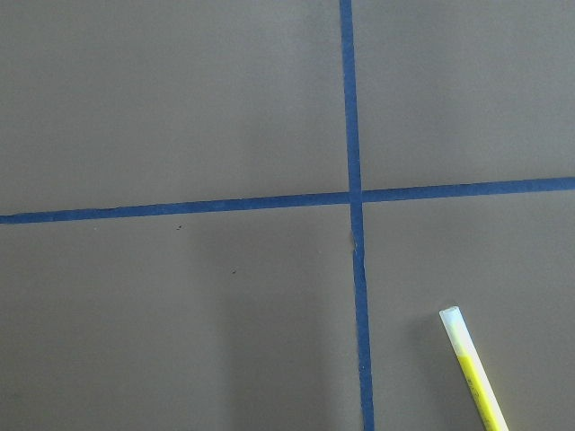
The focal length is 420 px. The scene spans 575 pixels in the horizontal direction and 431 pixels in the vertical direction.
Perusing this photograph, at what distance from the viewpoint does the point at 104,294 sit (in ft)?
1.270

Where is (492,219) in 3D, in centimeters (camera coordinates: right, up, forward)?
(16.5, -0.4, 33.6)

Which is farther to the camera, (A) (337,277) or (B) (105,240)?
(B) (105,240)

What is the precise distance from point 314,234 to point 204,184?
11.0 centimetres

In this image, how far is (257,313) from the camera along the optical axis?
14.34 inches

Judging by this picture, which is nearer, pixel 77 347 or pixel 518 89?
pixel 518 89

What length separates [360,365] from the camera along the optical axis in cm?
34.9

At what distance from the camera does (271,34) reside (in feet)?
1.208

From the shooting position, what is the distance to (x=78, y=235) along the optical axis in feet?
1.289

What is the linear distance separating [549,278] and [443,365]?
0.357 feet

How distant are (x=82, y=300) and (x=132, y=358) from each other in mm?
73

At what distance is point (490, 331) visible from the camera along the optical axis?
0.334 metres

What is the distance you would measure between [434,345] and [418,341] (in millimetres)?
13

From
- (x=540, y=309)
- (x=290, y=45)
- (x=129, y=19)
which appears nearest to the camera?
(x=540, y=309)

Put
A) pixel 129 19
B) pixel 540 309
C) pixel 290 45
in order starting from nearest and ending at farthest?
1. pixel 540 309
2. pixel 290 45
3. pixel 129 19

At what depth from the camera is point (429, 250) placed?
343mm

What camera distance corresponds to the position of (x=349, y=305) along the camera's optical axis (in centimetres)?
35.2

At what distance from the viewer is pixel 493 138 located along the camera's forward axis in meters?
0.337

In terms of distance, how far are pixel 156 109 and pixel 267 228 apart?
15.1 centimetres

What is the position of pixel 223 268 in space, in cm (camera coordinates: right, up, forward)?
(-5.8, -4.9, 37.0)

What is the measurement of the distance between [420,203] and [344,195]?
0.063m

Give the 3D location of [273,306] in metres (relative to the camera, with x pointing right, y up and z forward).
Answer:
(-0.013, -0.081, 0.362)

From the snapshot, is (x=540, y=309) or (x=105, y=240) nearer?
(x=540, y=309)
